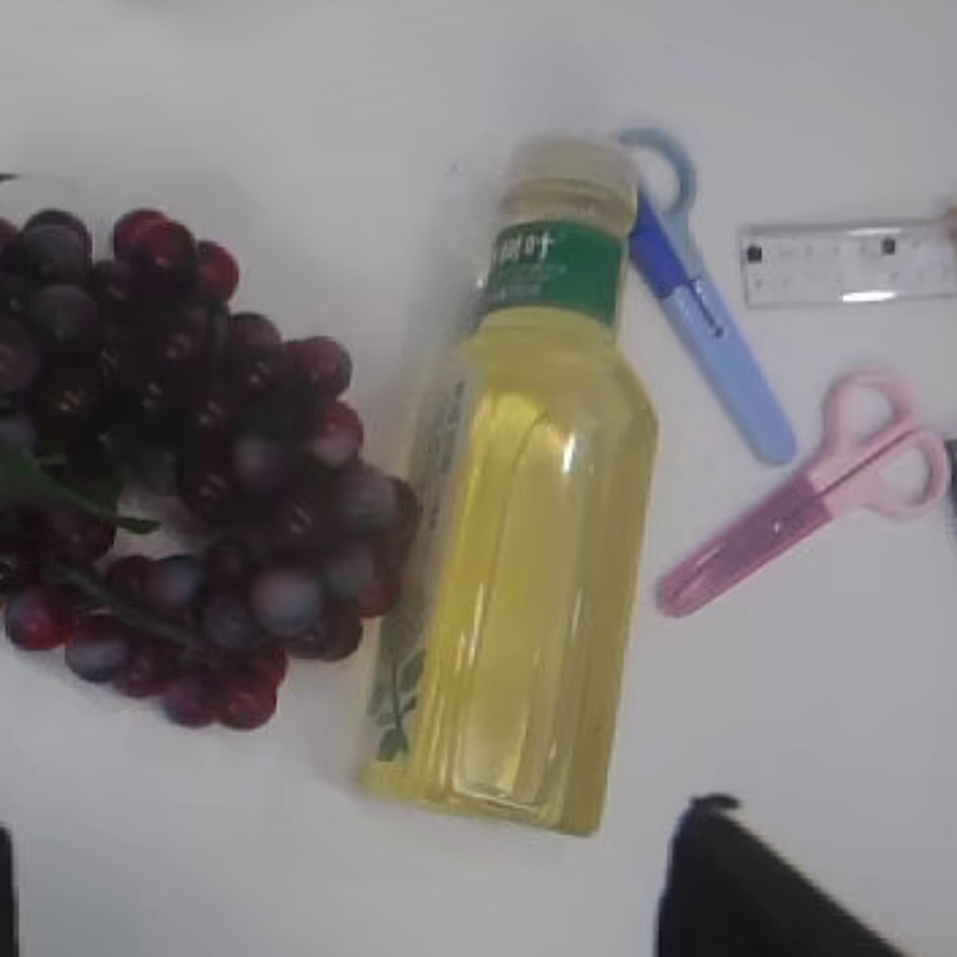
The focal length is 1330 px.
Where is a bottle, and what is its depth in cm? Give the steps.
Location: (505, 638)
Endpoints: (475, 815), (583, 143)
Apparent size = sqrt((583 - 475)^2 + (815 - 143)^2) = 681 px
Physical size ≈ 19.9 cm
Distance = focal length * physical size / apparent size = 1330 * 19.9 / 681 = 38.9 cm
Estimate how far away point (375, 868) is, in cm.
39.6
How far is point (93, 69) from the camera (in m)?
0.408
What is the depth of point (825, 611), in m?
0.450
